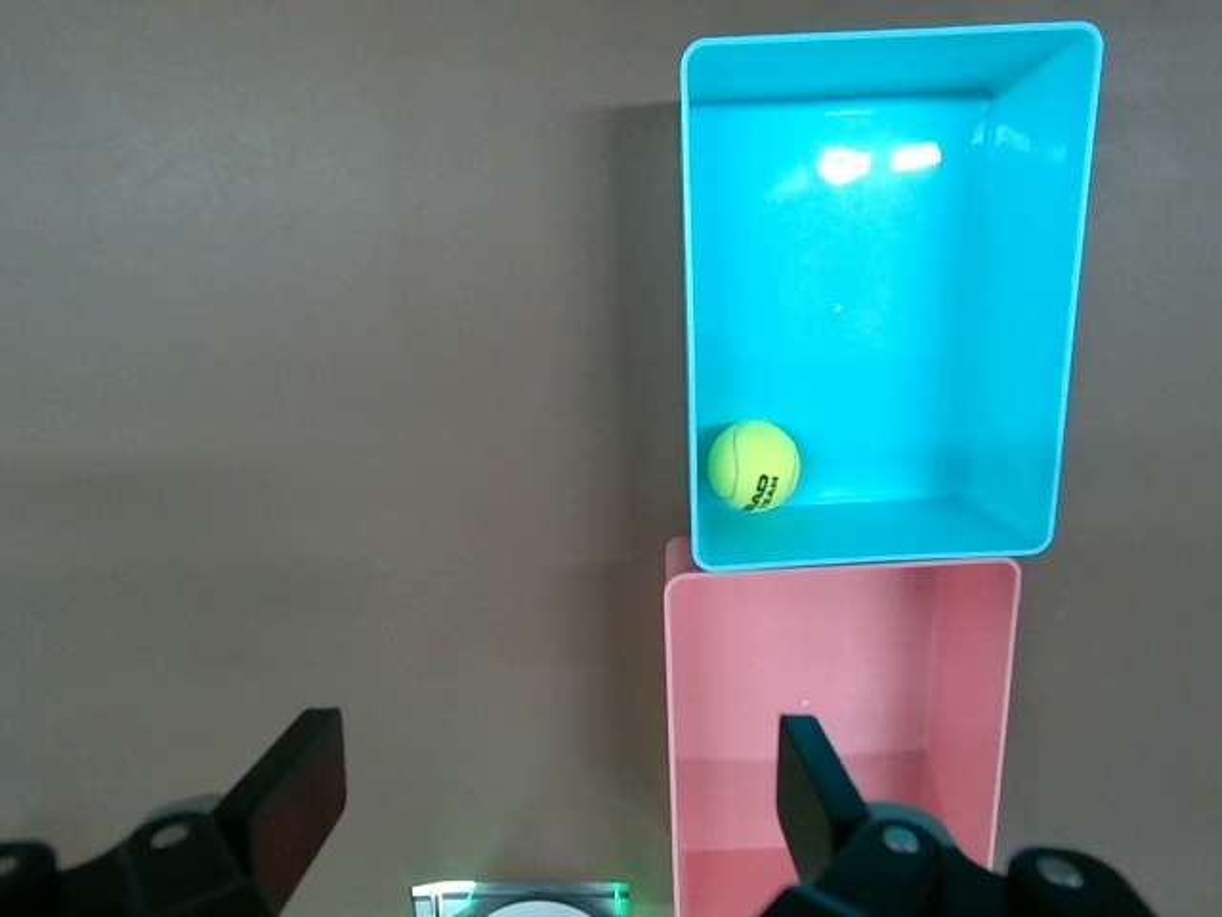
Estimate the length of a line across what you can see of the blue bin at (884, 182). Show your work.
Real size: about 24.5 cm
Opposite edges: (688, 301), (1075, 292)
Size in pixels = sqrt((1075 - 688)^2 + (301 - 292)^2) = 387 px
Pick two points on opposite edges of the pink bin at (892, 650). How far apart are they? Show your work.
Real size: about 25.2 cm
Opposite edges: (668, 727), (1002, 743)
Size in pixels = sqrt((1002 - 668)^2 + (743 - 727)^2) = 334 px
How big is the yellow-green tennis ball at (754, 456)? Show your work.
Real size: about 6.4 cm
Opposite edges: (754, 421), (754, 511)
Size in pixels = 511 - 421 = 90 px
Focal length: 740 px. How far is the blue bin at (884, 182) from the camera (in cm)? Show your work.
Depth = focal length * real size / size in pixels = 740 * 24.5 / 387 = 46.8 cm
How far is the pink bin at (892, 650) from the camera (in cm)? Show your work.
Depth = focal length * real size / size in pixels = 740 * 25.2 / 334 = 55.8 cm
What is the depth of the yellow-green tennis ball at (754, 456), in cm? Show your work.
Depth = focal length * real size / size in pixels = 740 * 6.4 / 90 = 52.6 cm
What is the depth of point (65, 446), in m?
0.556
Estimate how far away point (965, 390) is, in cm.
55.6
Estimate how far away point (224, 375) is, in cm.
54.5
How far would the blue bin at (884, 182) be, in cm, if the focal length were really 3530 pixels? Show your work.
Depth = focal length * real size / size in pixels = 3530 * 24.5 / 387 = 223.5 cm
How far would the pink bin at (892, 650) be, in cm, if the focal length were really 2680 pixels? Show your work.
Depth = focal length * real size / size in pixels = 2680 * 25.2 / 334 = 202.2 cm
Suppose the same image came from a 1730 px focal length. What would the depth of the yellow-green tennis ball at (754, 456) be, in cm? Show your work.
Depth = focal length * real size / size in pixels = 1730 * 6.4 / 90 = 123.0 cm
